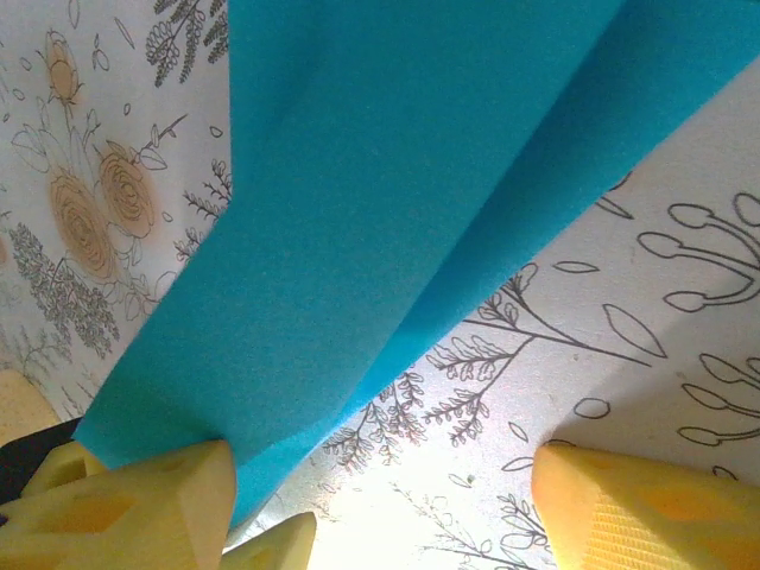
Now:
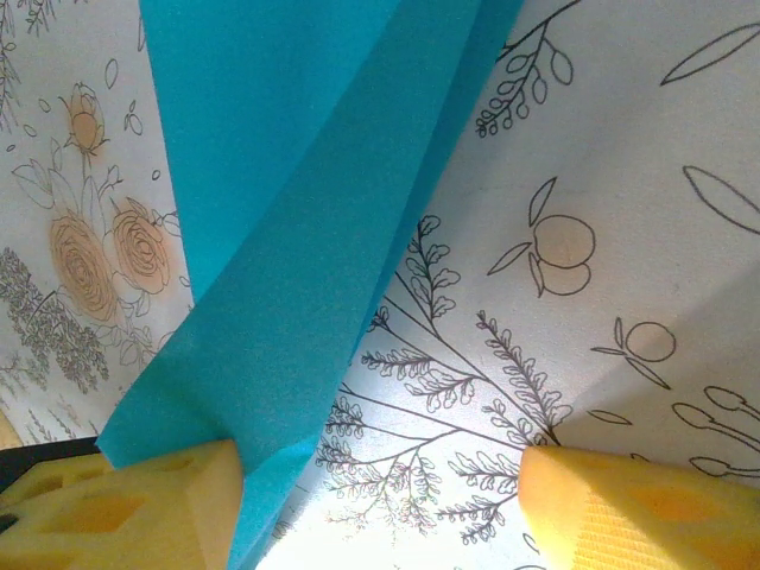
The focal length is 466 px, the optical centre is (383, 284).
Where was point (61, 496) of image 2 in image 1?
on the gripper
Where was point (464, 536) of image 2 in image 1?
[453, 437]
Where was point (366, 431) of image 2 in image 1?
hidden
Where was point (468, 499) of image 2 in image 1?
[451, 394]
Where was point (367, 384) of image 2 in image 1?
hidden
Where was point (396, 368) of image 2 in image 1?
hidden
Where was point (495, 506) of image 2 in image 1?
[478, 397]
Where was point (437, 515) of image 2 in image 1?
[425, 419]
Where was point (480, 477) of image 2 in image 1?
[459, 367]
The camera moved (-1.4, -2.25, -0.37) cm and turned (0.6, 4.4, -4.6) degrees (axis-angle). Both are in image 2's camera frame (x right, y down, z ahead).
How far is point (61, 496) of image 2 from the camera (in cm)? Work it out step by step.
In image 1: it moves with the camera, so can't triangulate
Depth ≈ 6.8 cm
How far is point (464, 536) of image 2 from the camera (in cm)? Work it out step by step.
In image 1: (453, 437)
Lens distortion: small
With the camera's turn undone = (453, 437) rotated by (-0.6, -4.4, 4.6) degrees = (404, 445)
Disparity in y = 445 - 536 = -91 px
Pixels from centre = 445 - 284 = 161 px
Depth = (focal length * move down - pixels from centre * move ahead) / disparity = (466 * (-2.25) - 161 * (-0.37)) / (-91) = (-1048.5 - (-59.57)) / (-91) = -988.93 / (-91) = 10.9 cm
